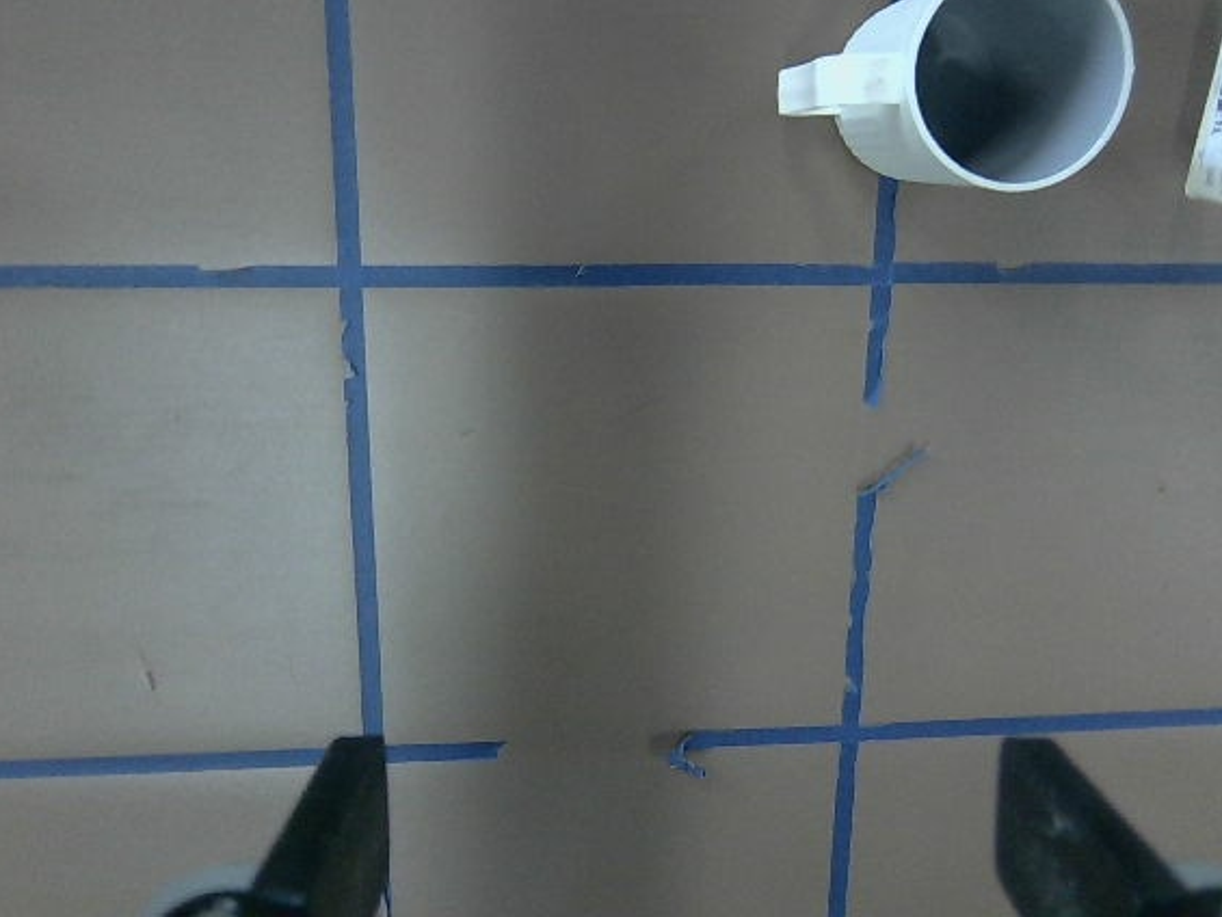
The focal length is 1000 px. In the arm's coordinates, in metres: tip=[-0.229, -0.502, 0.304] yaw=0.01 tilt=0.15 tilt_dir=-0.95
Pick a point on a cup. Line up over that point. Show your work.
Cup: pixel (987, 83)
Spot straight below the gripper: (575, 375)
Error right in the image ≈ 0.183 m
Error up in the image ≈ 0.127 m
Image right, in the arm's axes = (cos(yaw), sin(yaw)) = (cos(0.01), sin(0.01)) = (1.000, 0.010)
Image up, in the arm's axes = (-sin(yaw), cos(yaw)) = (-0.010, 1.000)
Move = error right × image right + error up × image up = 0.183 × (1.000, 0.010) + 0.127 × (-0.010, 1.000) = (0.182, 0.129) m
Goal = tip + move = (-0.229, -0.502) + (0.182, 0.129) = (-0.047, -0.373) m
Length of the move = √(0.182² + 0.129²) = 0.223 m
Already lined up (within 0.02 m)? 0.223 ≥ 0.02, so no
